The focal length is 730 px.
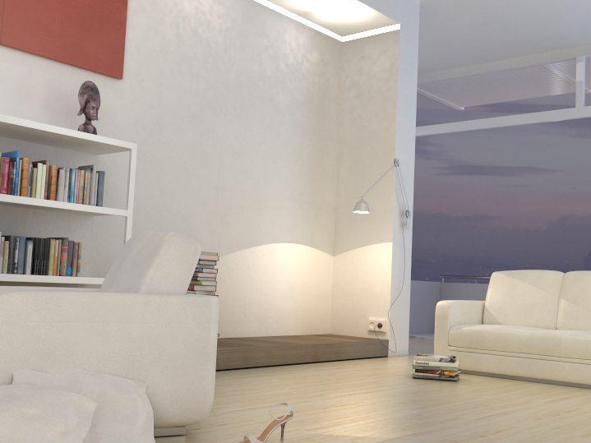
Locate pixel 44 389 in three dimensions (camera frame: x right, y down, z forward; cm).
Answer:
(-85, 58, 251)

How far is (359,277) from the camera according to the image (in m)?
7.15

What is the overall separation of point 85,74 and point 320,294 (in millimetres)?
3179

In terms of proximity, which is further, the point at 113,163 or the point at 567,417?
the point at 113,163

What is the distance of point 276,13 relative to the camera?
683cm

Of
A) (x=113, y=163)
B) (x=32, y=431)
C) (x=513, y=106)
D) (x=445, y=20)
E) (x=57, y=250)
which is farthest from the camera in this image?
(x=513, y=106)

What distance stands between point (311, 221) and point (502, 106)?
8086 mm

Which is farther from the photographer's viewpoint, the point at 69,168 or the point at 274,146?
the point at 274,146

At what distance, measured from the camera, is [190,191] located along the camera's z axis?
236 inches

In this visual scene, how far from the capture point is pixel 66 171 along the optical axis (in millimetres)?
4705

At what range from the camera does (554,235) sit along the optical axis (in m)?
13.3

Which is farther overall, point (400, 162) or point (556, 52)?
point (556, 52)

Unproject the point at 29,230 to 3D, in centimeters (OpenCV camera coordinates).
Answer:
(-178, 6, 492)

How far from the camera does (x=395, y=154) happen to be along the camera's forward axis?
276 inches

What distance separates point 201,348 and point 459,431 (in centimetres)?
129

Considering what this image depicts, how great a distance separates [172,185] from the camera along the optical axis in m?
5.85

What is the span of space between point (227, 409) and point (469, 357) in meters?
2.64

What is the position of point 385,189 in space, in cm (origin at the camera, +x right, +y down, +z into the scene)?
(88, -31, 705)

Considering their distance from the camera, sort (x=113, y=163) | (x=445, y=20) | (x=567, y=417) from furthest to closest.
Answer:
(x=445, y=20)
(x=113, y=163)
(x=567, y=417)

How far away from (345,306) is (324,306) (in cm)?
21

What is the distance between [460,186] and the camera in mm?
13369

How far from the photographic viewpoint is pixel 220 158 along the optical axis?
6.25 metres

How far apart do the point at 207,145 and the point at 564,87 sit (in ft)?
19.4
